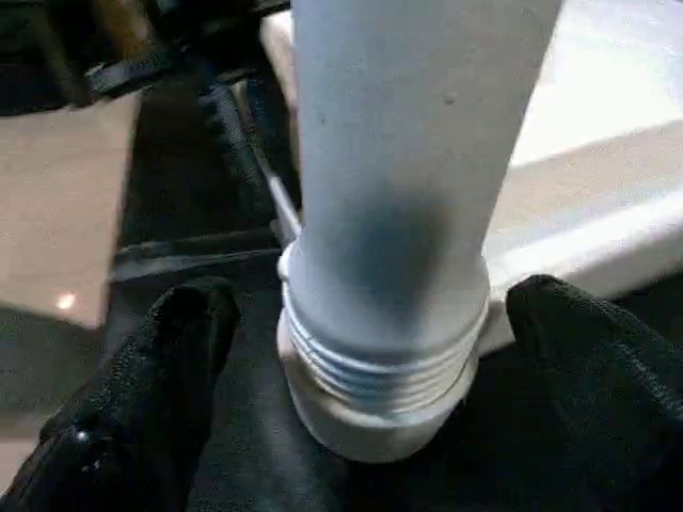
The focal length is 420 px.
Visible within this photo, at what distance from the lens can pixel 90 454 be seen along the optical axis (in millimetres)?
58

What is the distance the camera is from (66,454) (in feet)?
0.185

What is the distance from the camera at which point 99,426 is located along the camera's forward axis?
0.060 m

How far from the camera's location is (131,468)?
62 millimetres

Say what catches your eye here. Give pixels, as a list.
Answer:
- upright leg (401,212)

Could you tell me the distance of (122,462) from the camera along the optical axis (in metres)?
0.061
